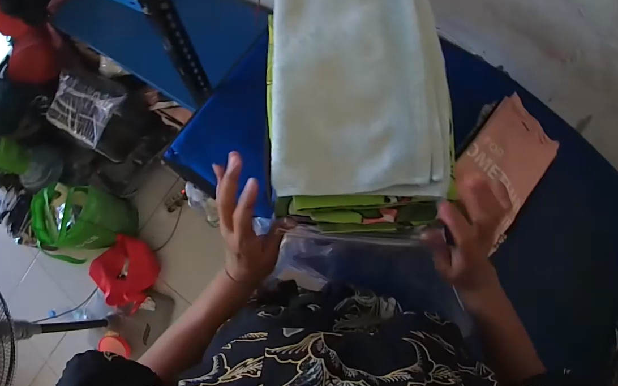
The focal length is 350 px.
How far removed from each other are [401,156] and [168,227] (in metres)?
1.275

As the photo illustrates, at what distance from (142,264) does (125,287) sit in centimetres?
12.2

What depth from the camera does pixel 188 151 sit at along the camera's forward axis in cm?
70.3

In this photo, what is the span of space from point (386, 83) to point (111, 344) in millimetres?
1400

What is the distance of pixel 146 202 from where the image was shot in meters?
1.398

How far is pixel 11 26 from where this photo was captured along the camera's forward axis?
0.963 metres

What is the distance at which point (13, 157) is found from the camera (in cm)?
97.9

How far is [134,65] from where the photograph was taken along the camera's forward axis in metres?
1.005

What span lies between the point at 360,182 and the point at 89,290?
1420mm

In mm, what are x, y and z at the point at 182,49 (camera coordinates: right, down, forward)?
(-238, -276, 596)

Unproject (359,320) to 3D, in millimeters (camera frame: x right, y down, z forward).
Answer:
(63, 145, 379)

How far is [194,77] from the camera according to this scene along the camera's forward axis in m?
0.688

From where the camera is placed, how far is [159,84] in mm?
995

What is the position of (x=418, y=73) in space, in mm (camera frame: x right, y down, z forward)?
(116, -116, 328)

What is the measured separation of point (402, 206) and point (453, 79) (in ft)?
2.154

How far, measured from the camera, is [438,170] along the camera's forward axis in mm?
328

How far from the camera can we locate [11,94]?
3.306ft
